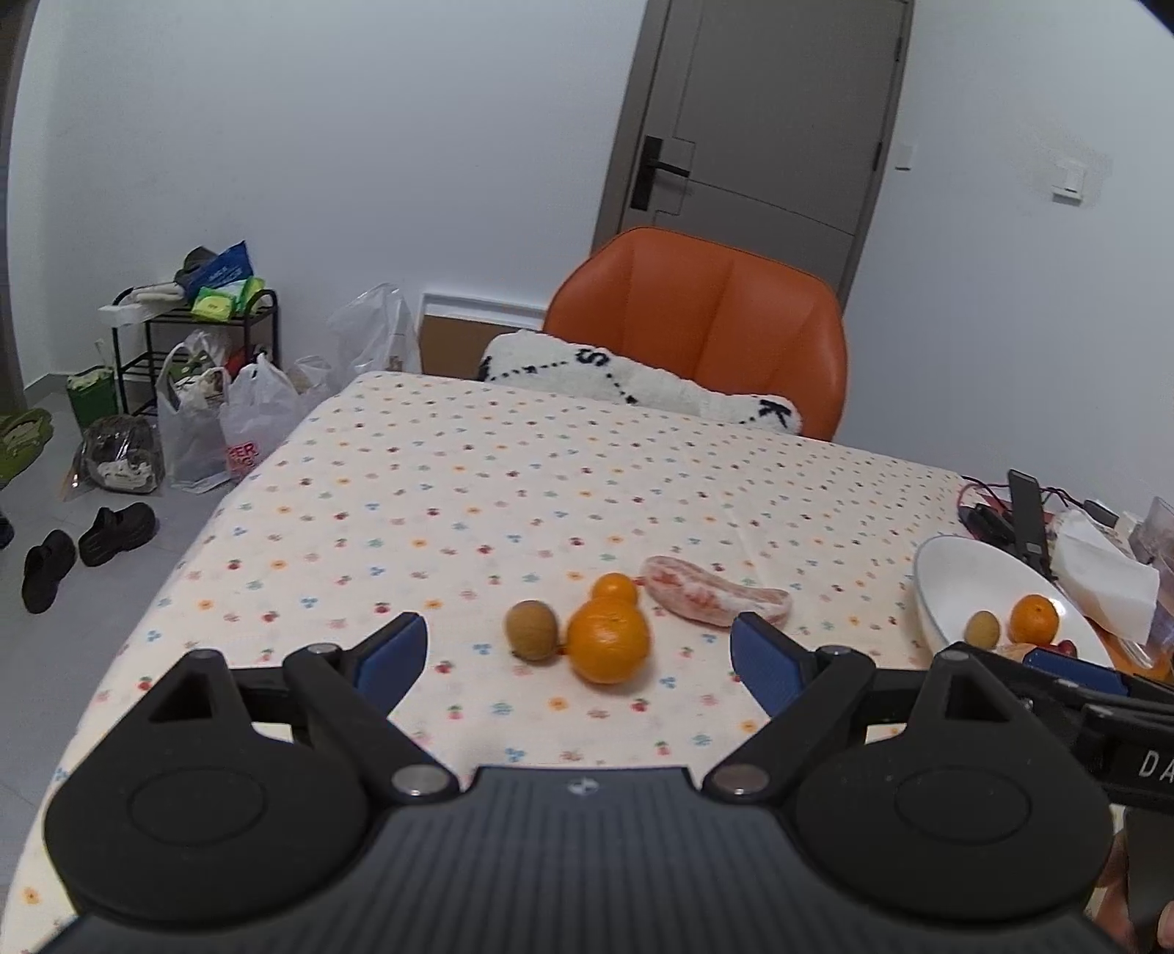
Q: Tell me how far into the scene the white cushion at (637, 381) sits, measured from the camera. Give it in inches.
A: 30.6 in
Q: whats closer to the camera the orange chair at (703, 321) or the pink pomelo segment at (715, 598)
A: the pink pomelo segment
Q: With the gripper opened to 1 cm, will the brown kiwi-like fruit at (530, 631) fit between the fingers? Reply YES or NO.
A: NO
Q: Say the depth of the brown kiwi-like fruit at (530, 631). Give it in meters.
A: 0.238 m
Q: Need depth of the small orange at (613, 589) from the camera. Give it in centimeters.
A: 27.0 cm
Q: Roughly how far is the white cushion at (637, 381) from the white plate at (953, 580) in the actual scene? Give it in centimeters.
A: 53.2 cm
